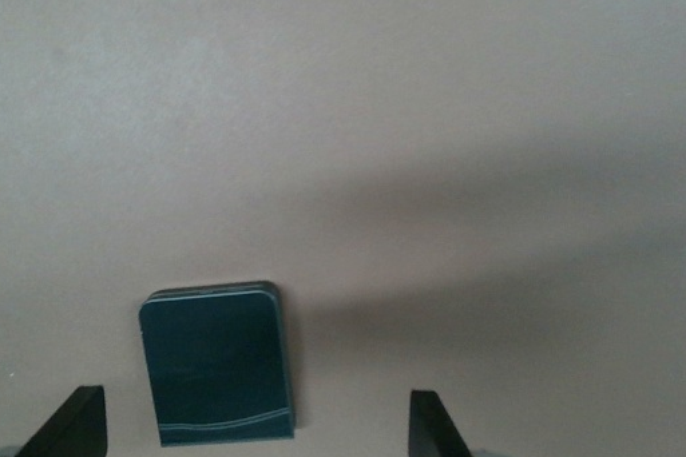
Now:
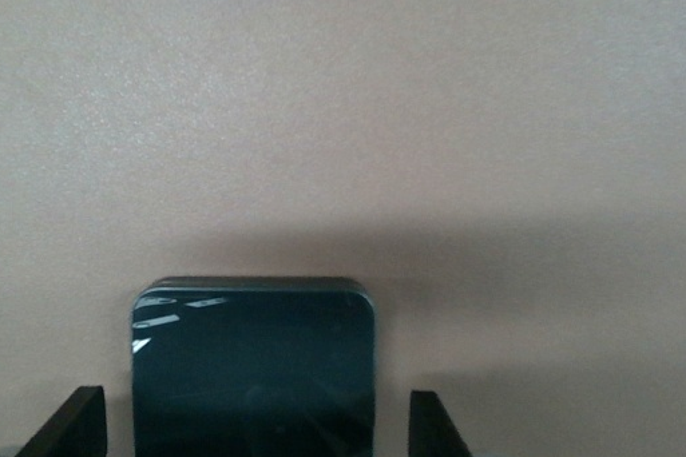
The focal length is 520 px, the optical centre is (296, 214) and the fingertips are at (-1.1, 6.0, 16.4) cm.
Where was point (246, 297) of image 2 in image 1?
[228, 301]
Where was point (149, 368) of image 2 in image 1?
[158, 358]
